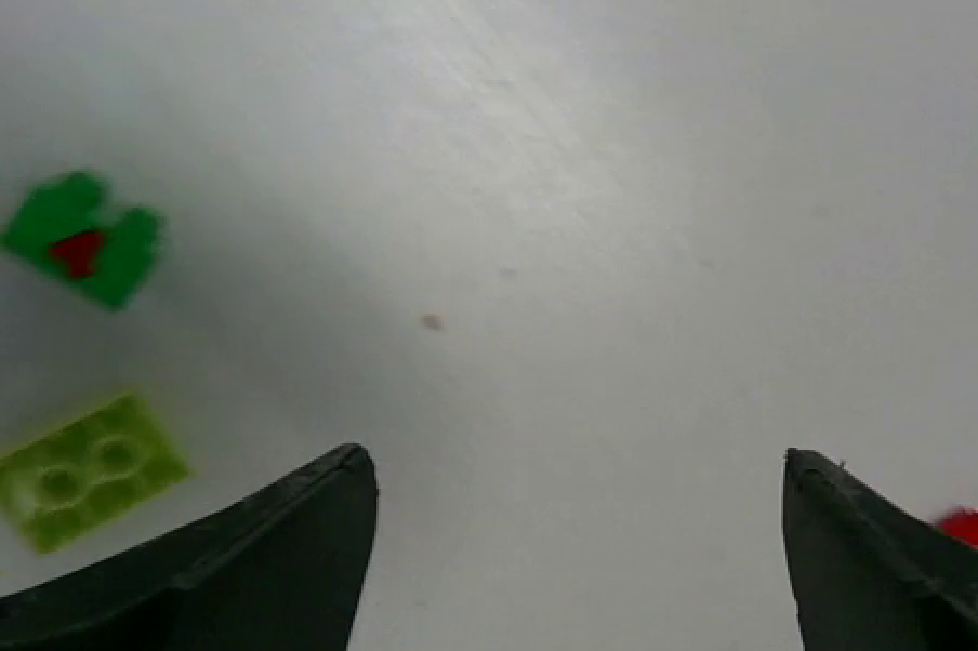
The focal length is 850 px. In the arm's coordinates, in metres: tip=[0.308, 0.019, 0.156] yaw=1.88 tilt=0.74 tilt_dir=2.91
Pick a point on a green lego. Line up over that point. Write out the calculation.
Green lego: pixel (87, 472)
Where the gripper would land: (405, 315)
Gap right in the image ≈ -0.093 m
Gap up in the image ≈ -0.032 m
Image right, in the arm's axes = (cos(yaw), sin(yaw)) = (cos(1.88), sin(1.88)) = (-0.304, 0.953)
Image up, in the arm's axes = (-sin(yaw), cos(yaw)) = (-0.953, -0.304)
Move = gap right × image right + gap up × image up = -0.093 × (-0.304, 0.953) + (-0.032) × (-0.953, -0.304) = (0.059, -0.079) m
Target = tip + move = (0.308, 0.019) + (0.059, -0.079) = (0.367, -0.060) m
Length of the move = √(0.059² + (-0.079)²) = 0.099 m
Lined up already (within 0.02 m)? 0.099 ≥ 0.02, so no
